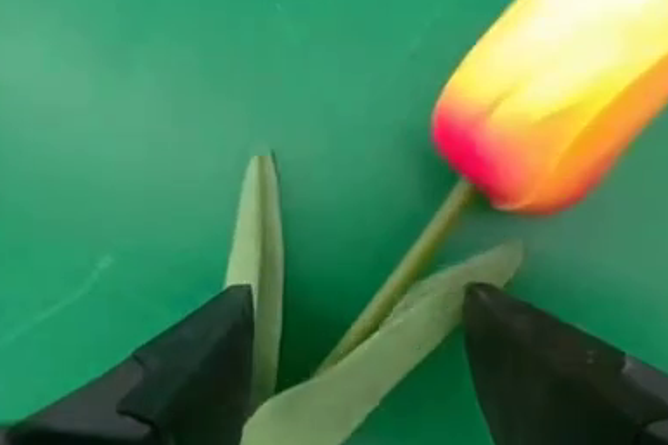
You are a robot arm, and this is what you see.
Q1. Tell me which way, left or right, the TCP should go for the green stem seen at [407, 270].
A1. right

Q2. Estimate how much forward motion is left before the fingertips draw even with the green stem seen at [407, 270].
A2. 0.4 in

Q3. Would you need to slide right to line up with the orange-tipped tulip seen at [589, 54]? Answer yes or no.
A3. yes

